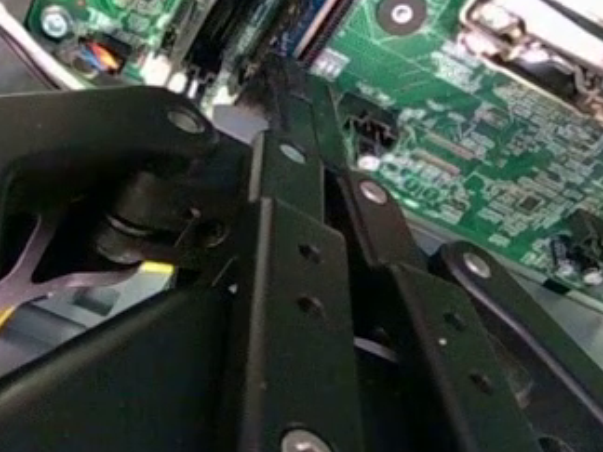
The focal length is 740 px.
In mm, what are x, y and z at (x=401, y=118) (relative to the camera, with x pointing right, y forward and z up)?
(26, 197, 29)

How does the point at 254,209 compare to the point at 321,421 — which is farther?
the point at 254,209

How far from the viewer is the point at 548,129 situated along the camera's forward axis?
7.88 inches

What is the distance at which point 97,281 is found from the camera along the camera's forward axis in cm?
11.2

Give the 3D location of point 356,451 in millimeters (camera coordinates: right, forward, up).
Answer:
(5, 72, -21)

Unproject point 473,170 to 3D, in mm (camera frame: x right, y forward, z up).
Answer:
(47, 209, 16)

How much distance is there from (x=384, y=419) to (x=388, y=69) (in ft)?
0.386

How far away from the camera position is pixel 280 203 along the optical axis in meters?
0.102

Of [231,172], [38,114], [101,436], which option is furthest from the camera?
[231,172]

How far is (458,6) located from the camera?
17.7 centimetres

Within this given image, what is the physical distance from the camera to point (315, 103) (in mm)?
154

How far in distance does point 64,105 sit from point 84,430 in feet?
0.173

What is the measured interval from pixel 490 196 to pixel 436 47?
5.1cm

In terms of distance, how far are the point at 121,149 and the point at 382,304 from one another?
0.042 m

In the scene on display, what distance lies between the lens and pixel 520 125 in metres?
0.199

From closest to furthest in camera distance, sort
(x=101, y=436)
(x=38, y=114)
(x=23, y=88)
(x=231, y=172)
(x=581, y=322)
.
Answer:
1. (x=101, y=436)
2. (x=38, y=114)
3. (x=231, y=172)
4. (x=23, y=88)
5. (x=581, y=322)

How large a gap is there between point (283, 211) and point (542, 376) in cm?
4.5

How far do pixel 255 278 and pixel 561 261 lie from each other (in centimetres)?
15.2

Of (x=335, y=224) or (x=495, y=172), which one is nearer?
(x=335, y=224)

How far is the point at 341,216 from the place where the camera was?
12.6 centimetres

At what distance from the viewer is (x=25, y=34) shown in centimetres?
17.0

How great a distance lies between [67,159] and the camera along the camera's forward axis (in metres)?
0.095

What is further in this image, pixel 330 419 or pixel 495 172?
pixel 495 172
